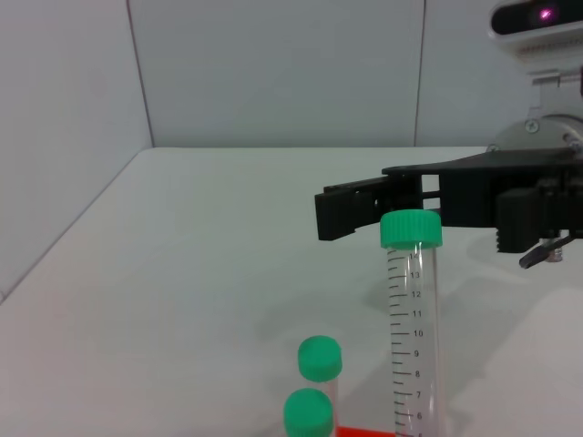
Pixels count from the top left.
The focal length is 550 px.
Q1. In terms of depth, which comes first from the camera: point (283, 80) or point (116, 209)?
A1. point (116, 209)

Q2. In terms of depth, which comes first from the camera: point (558, 394) or point (176, 186)?
A2. point (558, 394)

Q3. In terms of depth, which comes first from the camera: point (191, 323) or point (385, 62)?
A3. point (191, 323)

